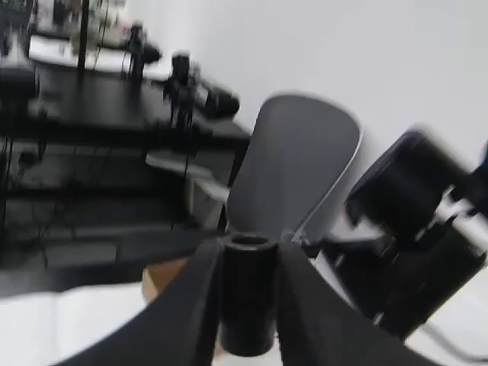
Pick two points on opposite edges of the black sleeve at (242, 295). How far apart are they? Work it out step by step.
Physical span ≈ 1.5 cm
Endpoints: (222, 294), (274, 297)
Span in pixels = √((274 - 222)² + (297 - 294)²) = 52 px
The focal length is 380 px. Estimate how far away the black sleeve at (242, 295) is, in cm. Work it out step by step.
Depth = focal length · physical span / span in pixels = 380 · 1.5 / 52 = 11.0 cm
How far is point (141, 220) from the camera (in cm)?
217.8
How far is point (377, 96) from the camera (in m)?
1.02
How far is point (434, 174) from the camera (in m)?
0.29
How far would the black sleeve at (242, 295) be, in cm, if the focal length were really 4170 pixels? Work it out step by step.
Depth = focal length · physical span / span in pixels = 4170 · 1.5 / 52 = 120.3 cm
